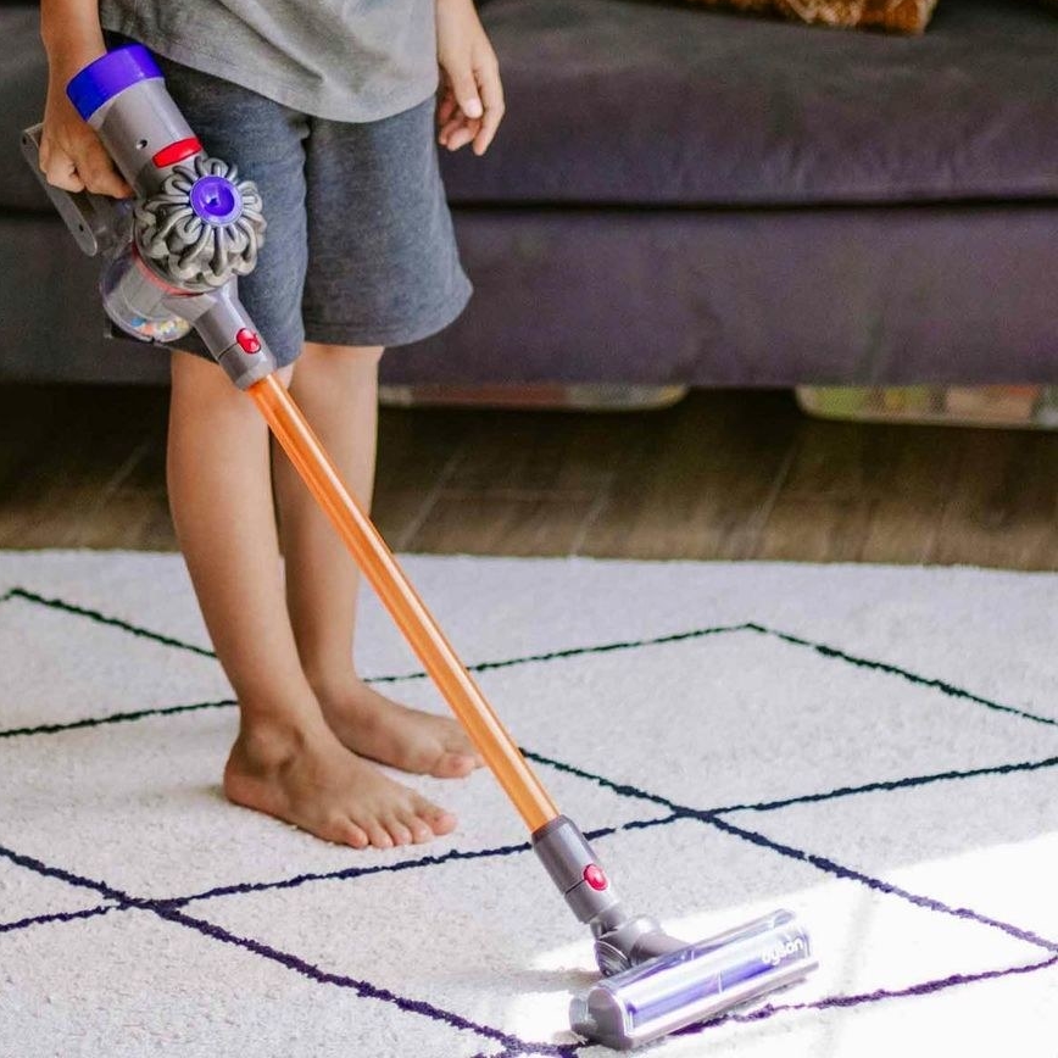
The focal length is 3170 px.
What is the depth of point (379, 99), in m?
2.18
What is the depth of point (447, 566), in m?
2.68
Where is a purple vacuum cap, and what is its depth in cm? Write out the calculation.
Position in the image: (110, 77)
Edge pixels: (71, 101), (151, 54)
Span in pixels = sqrt((151 - 71)**2 + (101 - 54)**2) = 93 px
Real span ~ 6.0 cm
Distance = focal length * real span / span in pixels = 3170 * 6.0 / 93 = 204.5 cm
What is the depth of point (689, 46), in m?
2.75
